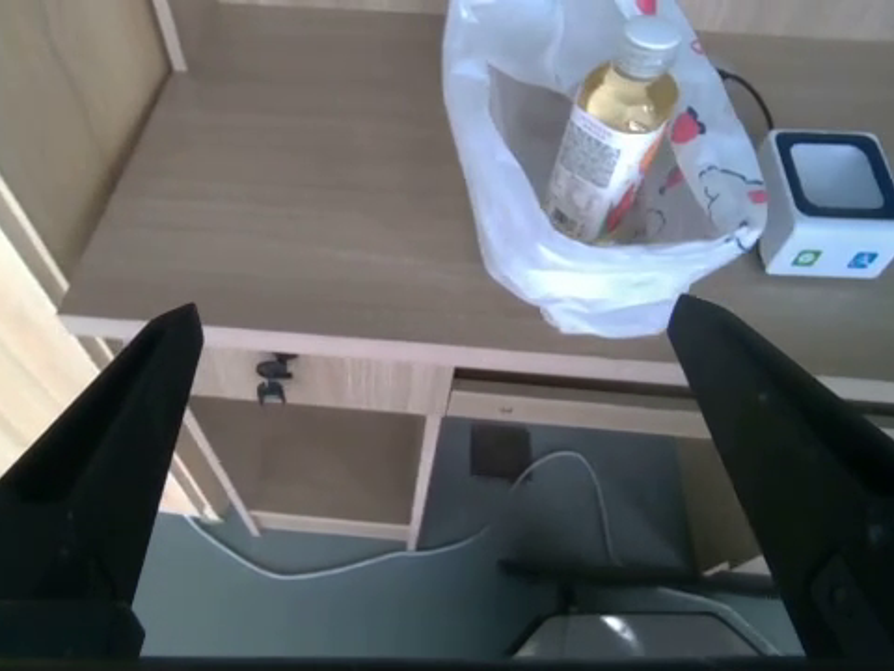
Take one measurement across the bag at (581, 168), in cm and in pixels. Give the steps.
Actual span ≈ 19.9 cm
Edge pixels: (462, 168), (758, 168)
Apparent span = 758 − 462 = 296 px
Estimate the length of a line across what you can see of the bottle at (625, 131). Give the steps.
Actual span ≈ 6.2 cm
Edge pixels: (574, 109), (658, 146)
Apparent span = √((658 − 574)² + (146 − 109)²) = 92 px
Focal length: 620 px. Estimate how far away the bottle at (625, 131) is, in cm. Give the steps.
Distance from the camera = focal length × actual span / apparent span = 620 × 6.2 / 92 = 41.8 cm
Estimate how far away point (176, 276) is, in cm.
48.0
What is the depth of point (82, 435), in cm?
9.2
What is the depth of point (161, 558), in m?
1.044
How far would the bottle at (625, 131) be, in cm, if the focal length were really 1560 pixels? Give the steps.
Distance from the camera = focal length × actual span / apparent span = 1560 × 6.2 / 92 = 105.1 cm
